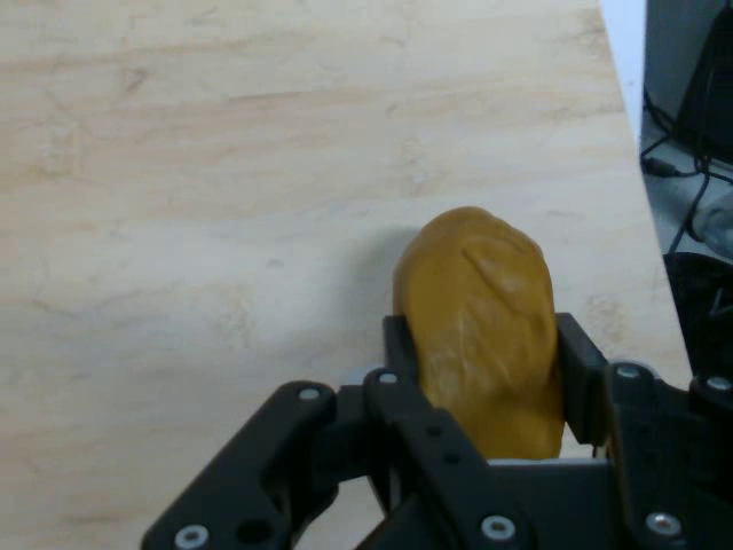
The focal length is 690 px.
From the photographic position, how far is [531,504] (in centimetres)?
11.0

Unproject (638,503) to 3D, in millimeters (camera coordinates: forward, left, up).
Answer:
(100, -39, -33)

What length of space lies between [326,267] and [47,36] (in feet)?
0.462

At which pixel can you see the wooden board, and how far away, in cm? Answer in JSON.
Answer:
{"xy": [229, 206], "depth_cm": 26.0}

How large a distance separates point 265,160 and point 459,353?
0.408 feet

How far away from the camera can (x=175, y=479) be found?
0.774 ft

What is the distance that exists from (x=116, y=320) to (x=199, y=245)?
3.9 cm

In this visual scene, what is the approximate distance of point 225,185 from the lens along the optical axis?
262 millimetres

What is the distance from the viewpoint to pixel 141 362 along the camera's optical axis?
24.4 cm

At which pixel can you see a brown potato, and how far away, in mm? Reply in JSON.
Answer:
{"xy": [483, 327], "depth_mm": 183}

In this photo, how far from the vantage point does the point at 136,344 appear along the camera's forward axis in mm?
246

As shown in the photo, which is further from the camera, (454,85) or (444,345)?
(454,85)

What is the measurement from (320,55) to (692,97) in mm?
776

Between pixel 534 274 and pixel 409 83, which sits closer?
pixel 534 274

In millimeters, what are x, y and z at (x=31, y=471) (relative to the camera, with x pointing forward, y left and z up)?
(233, 112, -66)

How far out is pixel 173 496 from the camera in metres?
0.235

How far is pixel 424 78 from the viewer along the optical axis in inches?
11.04

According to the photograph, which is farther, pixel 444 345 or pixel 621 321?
pixel 621 321

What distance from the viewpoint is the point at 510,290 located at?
7.38 inches
